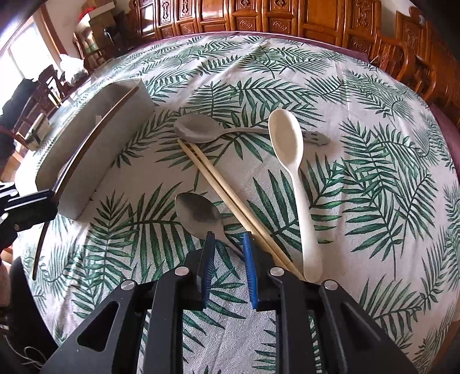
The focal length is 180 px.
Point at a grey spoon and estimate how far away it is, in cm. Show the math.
Pixel: (198, 216)
Edge pixels: (177, 194), (239, 256)
Apparent size = √((239 - 177)² + (256 - 194)²) = 88 px
Real size ≈ 6.7 cm
Distance = focal length · real size / apparent size = 180 · 6.7 / 88 = 13.7 cm
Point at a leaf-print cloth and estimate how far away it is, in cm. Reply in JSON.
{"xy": [369, 239], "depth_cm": 11.2}
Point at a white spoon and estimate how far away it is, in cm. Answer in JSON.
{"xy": [286, 139], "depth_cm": 15.5}
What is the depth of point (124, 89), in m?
0.212
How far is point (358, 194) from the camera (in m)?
0.131
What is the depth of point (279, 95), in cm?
20.3
